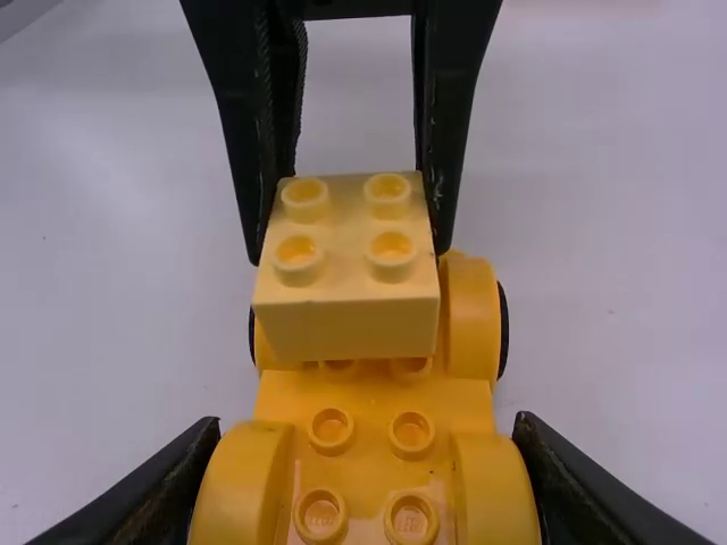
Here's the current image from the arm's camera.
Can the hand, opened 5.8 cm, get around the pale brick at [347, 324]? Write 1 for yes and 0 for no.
1
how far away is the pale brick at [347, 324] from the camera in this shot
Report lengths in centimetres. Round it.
The depth is 9 cm.
